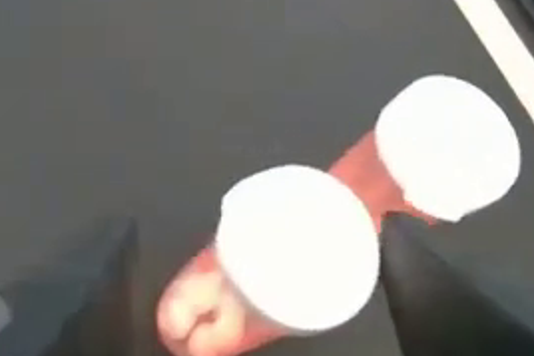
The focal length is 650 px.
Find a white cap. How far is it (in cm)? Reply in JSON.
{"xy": [449, 148], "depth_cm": 11.9}
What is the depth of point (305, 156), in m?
0.18
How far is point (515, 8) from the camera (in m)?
0.24
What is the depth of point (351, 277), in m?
0.10
